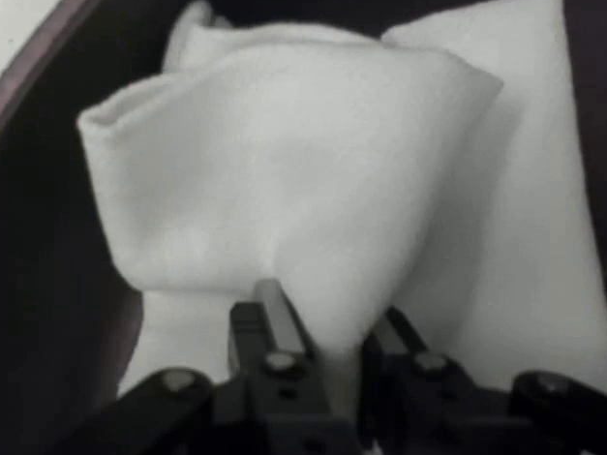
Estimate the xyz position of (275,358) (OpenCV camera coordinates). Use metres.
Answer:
(-0.005, 0.024, 0.131)

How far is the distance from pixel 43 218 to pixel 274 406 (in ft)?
0.281

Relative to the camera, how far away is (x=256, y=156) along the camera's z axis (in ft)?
0.506

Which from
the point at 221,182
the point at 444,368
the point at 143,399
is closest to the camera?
the point at 143,399

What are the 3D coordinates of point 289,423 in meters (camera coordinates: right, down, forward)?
(-0.002, 0.029, 0.105)

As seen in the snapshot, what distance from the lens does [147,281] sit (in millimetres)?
163

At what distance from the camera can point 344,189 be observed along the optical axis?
149 millimetres

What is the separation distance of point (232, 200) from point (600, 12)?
0.329ft

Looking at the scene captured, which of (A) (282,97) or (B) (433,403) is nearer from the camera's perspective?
(B) (433,403)

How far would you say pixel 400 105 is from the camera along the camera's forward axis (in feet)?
0.479

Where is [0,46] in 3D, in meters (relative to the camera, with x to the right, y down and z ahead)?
(-0.087, -0.052, 0.195)

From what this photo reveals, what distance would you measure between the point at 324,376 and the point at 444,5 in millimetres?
98

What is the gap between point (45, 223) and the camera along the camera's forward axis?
0.168 meters

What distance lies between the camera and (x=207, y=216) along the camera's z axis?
0.521ft

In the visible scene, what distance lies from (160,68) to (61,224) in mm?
46

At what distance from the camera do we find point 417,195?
0.148 metres

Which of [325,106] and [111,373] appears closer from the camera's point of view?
[325,106]

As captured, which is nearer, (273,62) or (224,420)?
(224,420)

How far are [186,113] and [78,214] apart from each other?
0.044 m

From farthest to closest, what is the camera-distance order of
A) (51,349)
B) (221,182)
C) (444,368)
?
(51,349) → (221,182) → (444,368)

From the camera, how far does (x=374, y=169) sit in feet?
0.481

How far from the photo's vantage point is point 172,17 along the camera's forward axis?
15.9 cm

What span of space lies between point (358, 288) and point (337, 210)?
0.017 metres
